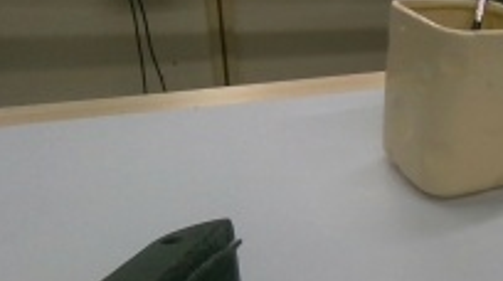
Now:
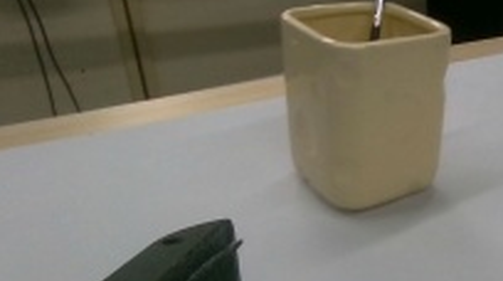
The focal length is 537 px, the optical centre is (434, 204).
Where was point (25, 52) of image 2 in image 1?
[128, 43]
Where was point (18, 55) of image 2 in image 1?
[122, 45]
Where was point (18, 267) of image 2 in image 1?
[132, 216]
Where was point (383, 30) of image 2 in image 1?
[484, 26]
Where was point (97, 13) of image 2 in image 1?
[193, 11]
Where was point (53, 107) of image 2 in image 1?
[144, 89]
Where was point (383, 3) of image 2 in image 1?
[486, 0]
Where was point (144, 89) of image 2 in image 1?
[226, 83]
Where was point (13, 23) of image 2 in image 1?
[120, 15]
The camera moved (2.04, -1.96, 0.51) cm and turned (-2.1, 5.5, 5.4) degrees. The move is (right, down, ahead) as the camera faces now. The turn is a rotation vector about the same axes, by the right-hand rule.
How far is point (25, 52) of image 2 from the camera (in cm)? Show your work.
In image 1: (128, 43)
Lens distortion: too large to triangulate
Depth by eye ≈ 120.0 cm
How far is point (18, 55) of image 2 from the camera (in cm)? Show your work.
In image 1: (122, 45)
Lens distortion: too large to triangulate
Depth by eye ≈ 119.2 cm
